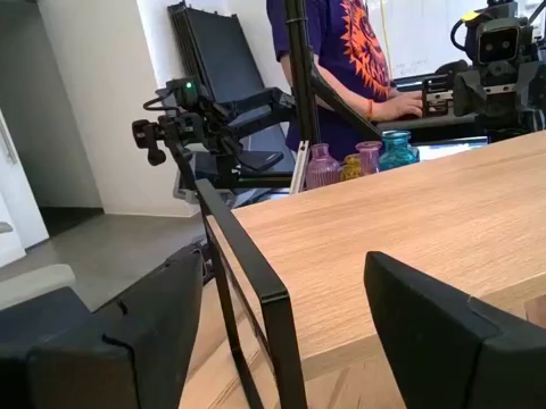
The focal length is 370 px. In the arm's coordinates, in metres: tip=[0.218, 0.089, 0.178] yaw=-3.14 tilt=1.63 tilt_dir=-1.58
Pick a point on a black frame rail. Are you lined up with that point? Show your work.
Black frame rail: pixel (278, 340)
Spot straight below the gripper: (305, 399)
Error right in the image ≈ -0.006 m
Error up in the image ≈ 0.016 m
Image right, in the arm's axes = (cos(yaw), sin(yaw)) = (cos(-3.14), sin(-3.14)) = (-1.000, -0.002)
Image up, in the arm's axes = (-sin(yaw), cos(yaw)) = (0.002, -1.000)
Move = error right * image right + error up * image up = -0.006 * (-1.000, -0.002) + 0.016 * (0.002, -1.000) = (0.006, -0.016) m
New position = tip + move = (0.218, 0.089) + (0.006, -0.016) = (0.224, 0.073) m
Distance to move = sqrt(0.006^2 + (-0.016)^2) = 0.017 m
Lined up (within 0.02 m)? 0.017 < 0.02, so yes
